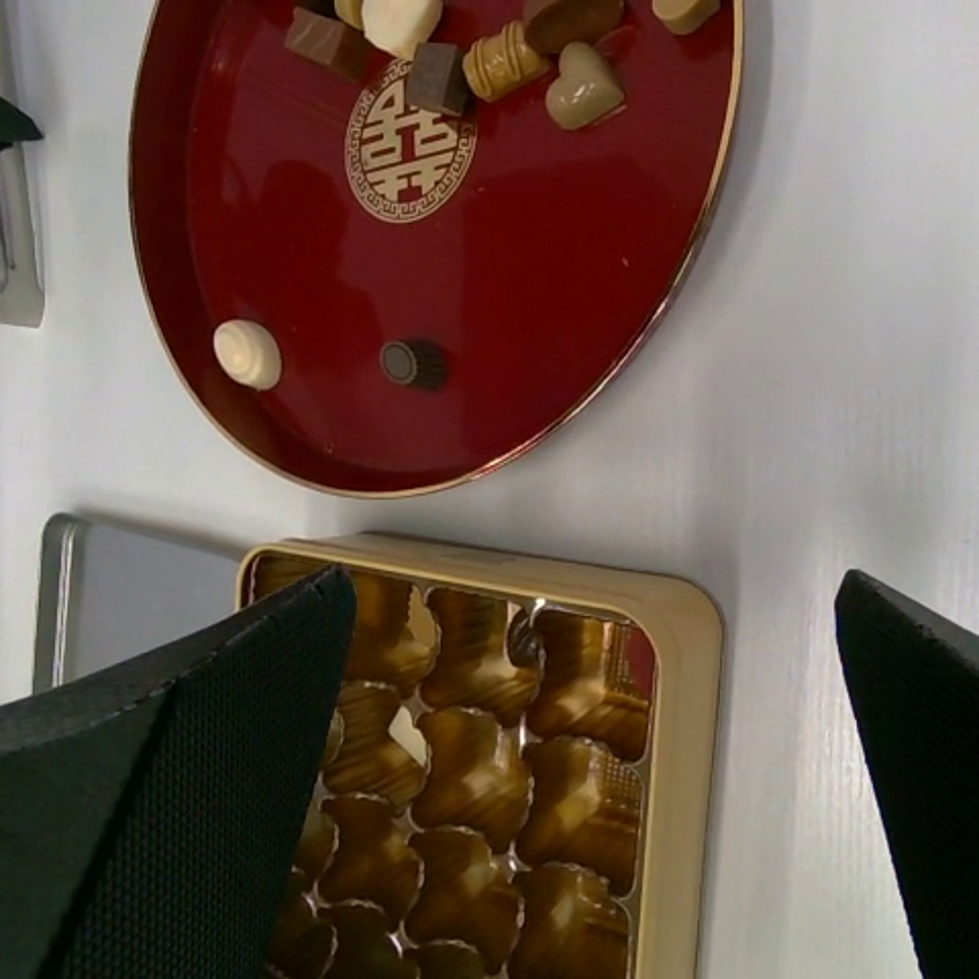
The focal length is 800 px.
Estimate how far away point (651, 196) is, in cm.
28.5
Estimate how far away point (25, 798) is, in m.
0.06
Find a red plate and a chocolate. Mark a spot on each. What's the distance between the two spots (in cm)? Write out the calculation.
Red plate: at (274, 219), depth ≈ 36.9 cm
Chocolate: at (437, 86), depth ≈ 30.5 cm
Gap in the image plane ≈ 9.4 cm
Depth gap = 36.9 − 30.5 = 6.4 cm
Total distance = √(gap in the image plane² + depth gap²) = √(9.4² + 6.4²) = 11.4 cm
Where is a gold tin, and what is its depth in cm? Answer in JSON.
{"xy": [506, 827], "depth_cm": 27.6}
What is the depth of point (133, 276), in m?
0.42
